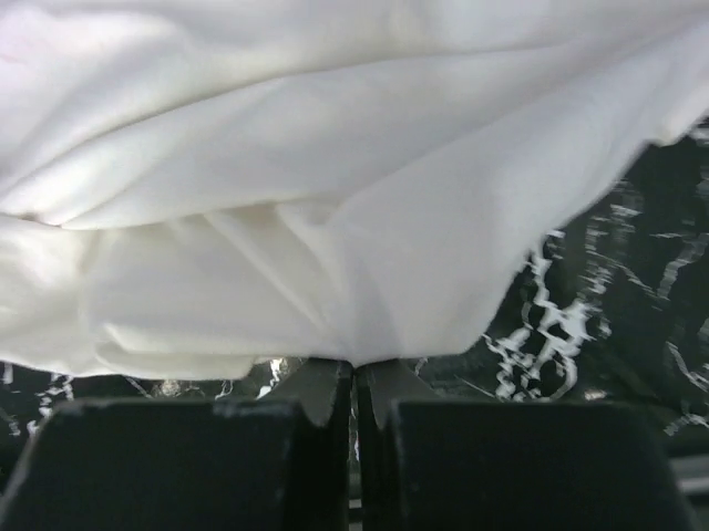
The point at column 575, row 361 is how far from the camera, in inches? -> 10.6 in
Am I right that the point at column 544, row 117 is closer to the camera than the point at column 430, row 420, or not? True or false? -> false
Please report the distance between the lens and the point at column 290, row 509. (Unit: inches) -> 1.4 in
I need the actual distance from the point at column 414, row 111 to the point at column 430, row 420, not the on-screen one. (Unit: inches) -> 6.8 in
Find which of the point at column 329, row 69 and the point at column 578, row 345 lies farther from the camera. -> the point at column 578, row 345
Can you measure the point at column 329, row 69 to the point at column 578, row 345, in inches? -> 8.4 in
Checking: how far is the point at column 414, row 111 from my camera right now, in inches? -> 7.3 in
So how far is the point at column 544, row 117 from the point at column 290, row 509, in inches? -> 6.6 in
